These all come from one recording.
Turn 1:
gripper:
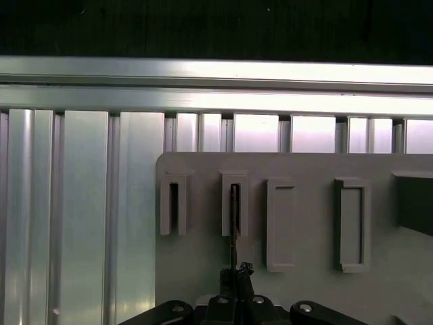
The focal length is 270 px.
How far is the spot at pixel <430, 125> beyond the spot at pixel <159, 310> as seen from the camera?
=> 8.1 centimeters
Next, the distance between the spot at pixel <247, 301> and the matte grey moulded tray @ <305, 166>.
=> 9.9 centimeters
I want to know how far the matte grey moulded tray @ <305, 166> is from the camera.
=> 17.9 centimeters
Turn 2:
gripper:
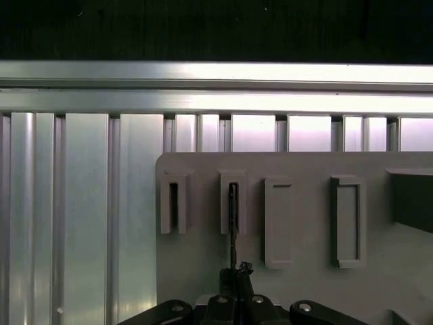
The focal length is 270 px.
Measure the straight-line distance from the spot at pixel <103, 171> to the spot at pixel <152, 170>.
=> 3.5 centimeters
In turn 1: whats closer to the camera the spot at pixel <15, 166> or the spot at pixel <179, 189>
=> the spot at pixel <179, 189>
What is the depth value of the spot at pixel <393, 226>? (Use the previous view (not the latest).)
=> 17.9 centimeters
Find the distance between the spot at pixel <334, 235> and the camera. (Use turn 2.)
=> 17.7 centimeters
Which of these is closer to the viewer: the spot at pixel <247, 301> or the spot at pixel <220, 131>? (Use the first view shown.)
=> the spot at pixel <247, 301>
